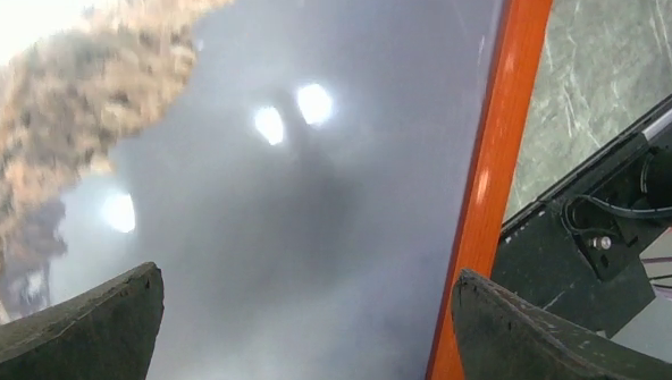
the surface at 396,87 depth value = 9.9 in.
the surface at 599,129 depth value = 16.3 in.
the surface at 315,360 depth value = 10.3 in.
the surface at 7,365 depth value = 2.9 in.
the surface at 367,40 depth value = 9.6 in.
